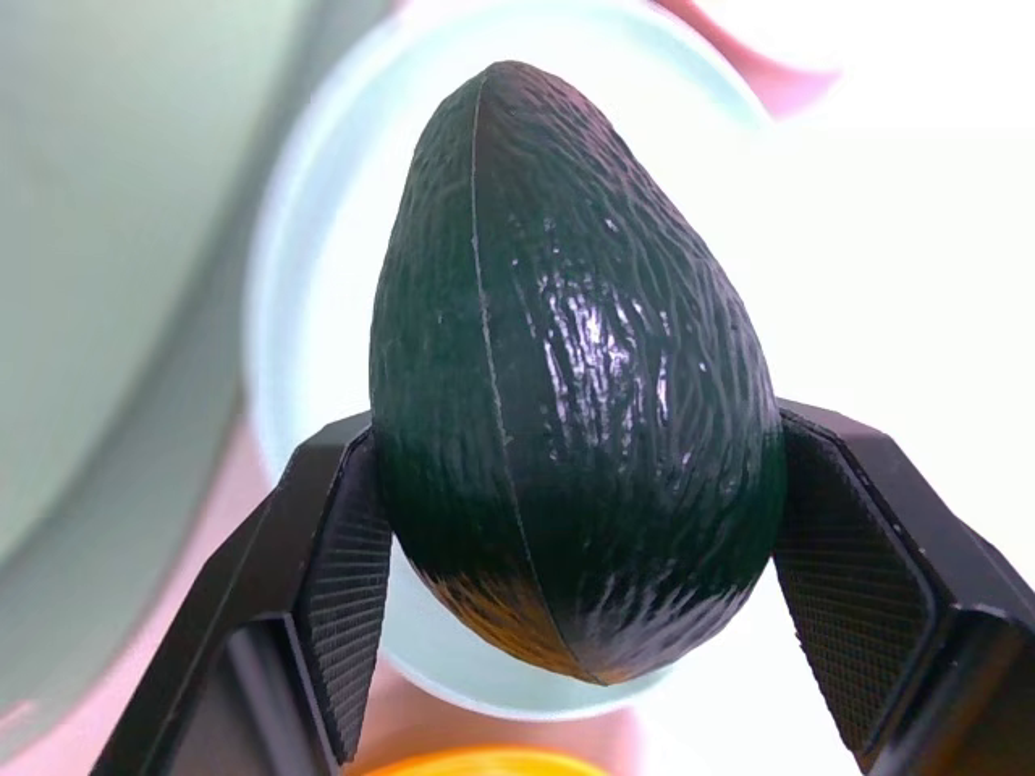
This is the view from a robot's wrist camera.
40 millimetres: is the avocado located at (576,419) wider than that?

yes

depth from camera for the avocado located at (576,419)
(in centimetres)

6.4

